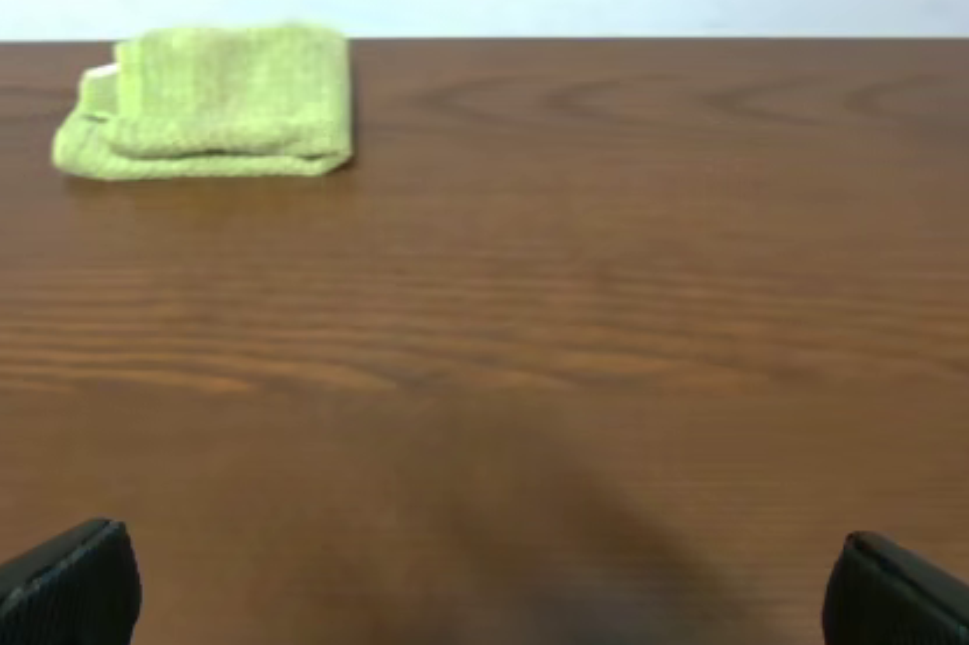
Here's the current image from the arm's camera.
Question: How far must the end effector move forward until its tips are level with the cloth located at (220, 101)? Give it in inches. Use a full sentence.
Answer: The along-axis distance from the fingertips to the cloth located at (220, 101) works out to 15.1 inches.

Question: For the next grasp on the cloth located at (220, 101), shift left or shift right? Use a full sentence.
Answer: To center on the cloth located at (220, 101), the arm must translate left.

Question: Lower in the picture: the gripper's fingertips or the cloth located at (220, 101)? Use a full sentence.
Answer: The gripper's fingertips are lower in the picture.

